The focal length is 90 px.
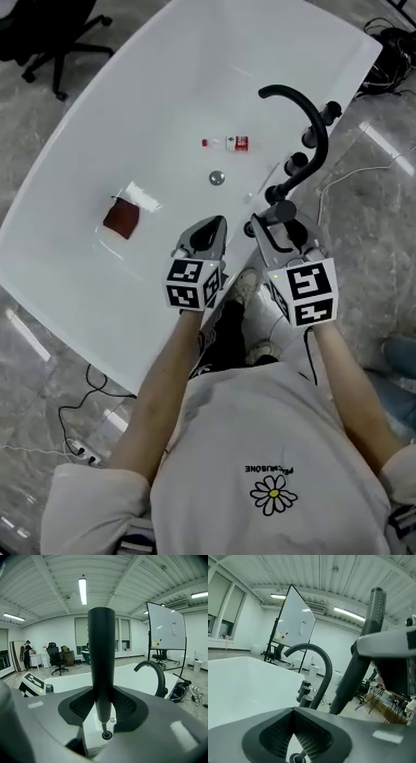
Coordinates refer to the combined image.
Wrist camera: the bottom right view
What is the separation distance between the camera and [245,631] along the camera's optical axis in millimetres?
3319

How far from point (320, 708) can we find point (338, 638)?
3.375 metres

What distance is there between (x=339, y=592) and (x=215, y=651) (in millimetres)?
4462

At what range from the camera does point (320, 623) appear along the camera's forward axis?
4.141 meters

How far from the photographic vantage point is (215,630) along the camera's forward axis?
1924 mm

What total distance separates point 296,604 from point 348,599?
210.9 centimetres

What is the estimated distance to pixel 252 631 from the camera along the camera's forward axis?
367.8 centimetres

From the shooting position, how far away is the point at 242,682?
0.760 metres

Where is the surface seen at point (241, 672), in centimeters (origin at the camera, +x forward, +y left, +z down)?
(76.4, 73.6, 13.8)

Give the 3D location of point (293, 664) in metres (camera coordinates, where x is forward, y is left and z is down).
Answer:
(3.913, 0.820, 0.221)

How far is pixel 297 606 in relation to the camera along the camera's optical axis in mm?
1374

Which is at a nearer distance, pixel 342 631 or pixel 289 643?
pixel 289 643

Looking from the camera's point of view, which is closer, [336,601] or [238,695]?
[238,695]

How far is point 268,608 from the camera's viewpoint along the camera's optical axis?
3961 millimetres

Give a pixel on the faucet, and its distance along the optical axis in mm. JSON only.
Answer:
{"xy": [328, 671], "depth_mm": 308}

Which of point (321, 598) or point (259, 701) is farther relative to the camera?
point (321, 598)

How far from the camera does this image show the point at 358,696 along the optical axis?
8.889 ft

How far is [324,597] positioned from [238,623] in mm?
3418
